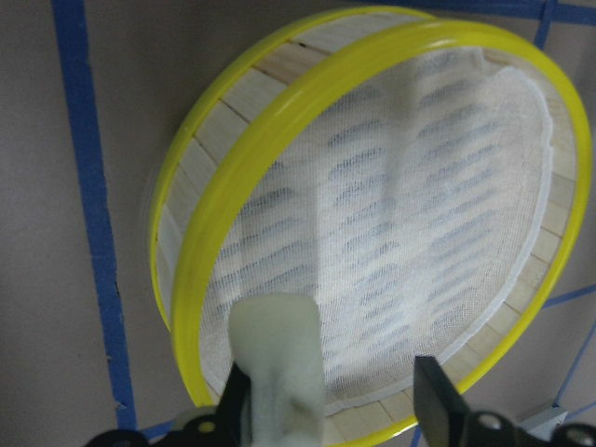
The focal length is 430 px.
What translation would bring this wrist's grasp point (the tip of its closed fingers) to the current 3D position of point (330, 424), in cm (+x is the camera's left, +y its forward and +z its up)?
(-0.4, 8.8, -5.8)

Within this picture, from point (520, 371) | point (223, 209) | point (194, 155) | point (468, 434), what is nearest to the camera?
point (468, 434)

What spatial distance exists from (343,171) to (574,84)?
0.633 ft

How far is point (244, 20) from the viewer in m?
0.174

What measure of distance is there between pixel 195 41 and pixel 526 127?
6.58 inches

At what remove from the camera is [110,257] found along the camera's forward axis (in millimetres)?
195

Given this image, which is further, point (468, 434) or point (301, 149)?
point (301, 149)

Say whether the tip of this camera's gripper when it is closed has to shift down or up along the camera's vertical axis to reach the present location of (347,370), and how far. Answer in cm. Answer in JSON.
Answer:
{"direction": "down", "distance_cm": 3.0}

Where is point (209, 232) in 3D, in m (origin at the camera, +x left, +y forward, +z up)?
(0.030, 0.140, -0.003)

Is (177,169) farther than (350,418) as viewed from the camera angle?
No

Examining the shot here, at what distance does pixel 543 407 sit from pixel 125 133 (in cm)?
56.8

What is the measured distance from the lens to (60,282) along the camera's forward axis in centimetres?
19.0

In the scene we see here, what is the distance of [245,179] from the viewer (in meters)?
0.136

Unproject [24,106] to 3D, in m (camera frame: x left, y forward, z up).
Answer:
(0.100, 0.155, 0.042)

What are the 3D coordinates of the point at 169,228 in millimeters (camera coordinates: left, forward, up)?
(51, 167, -2)

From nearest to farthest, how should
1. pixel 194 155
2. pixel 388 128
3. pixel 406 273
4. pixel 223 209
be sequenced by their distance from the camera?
pixel 223 209 → pixel 194 155 → pixel 388 128 → pixel 406 273

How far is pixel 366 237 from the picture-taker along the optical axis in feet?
0.722

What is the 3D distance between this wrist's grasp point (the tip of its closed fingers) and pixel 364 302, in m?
0.087

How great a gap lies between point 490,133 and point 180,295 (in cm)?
17.3

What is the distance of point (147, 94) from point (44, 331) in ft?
0.388

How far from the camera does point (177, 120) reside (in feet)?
0.591

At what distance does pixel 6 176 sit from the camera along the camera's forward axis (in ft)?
0.532

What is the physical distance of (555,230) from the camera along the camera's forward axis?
0.816 ft

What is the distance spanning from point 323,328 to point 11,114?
6.79 inches

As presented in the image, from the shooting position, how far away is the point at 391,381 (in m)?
0.274

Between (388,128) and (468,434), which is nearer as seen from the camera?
(468,434)

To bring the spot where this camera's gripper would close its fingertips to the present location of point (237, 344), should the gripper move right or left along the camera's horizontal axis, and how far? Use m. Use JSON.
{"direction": "left", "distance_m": 0.033}
